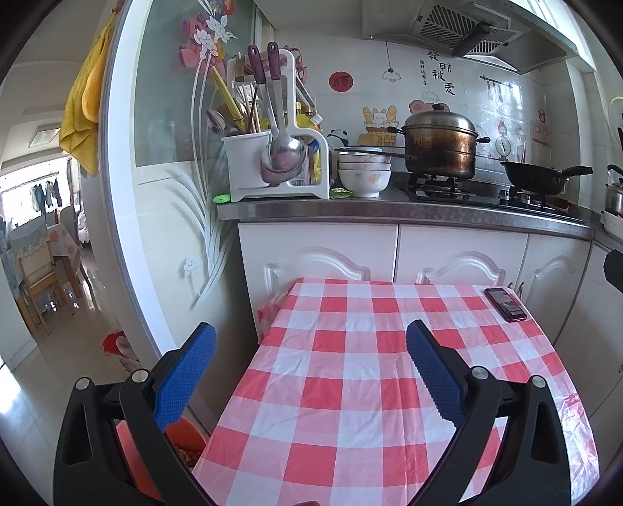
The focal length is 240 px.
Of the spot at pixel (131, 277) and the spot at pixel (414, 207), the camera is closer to the spot at pixel (131, 277).
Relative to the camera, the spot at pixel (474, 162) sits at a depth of 23.7 inches.
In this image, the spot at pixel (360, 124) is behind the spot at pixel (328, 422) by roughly 25.7 inches.
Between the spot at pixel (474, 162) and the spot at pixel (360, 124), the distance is 20.3 inches.
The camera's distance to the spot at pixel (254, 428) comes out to 9.7 inches.
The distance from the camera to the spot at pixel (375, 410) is 10.5 inches.
